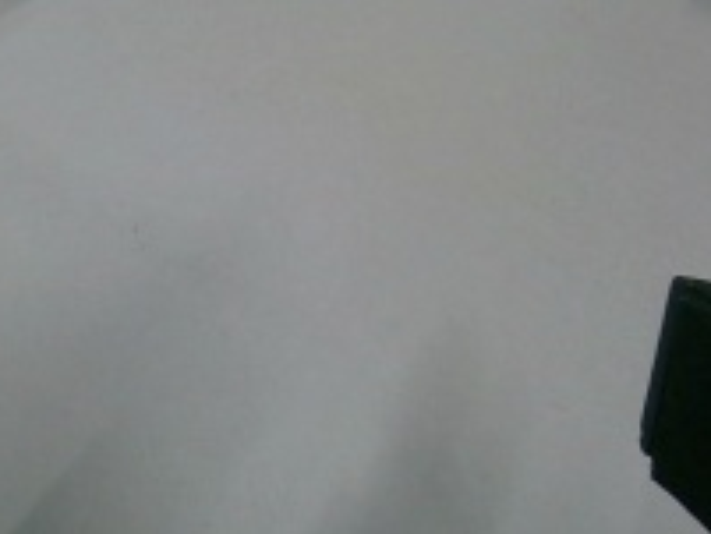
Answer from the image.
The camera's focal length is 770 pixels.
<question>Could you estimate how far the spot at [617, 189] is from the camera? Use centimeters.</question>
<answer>20.6</answer>
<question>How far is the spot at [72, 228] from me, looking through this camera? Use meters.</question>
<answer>0.151</answer>
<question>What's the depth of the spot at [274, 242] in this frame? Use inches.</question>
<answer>6.5</answer>
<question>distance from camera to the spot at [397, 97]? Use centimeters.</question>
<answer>20.7</answer>
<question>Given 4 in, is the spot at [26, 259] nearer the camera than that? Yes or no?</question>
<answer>no</answer>
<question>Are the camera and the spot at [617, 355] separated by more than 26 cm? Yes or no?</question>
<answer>no</answer>
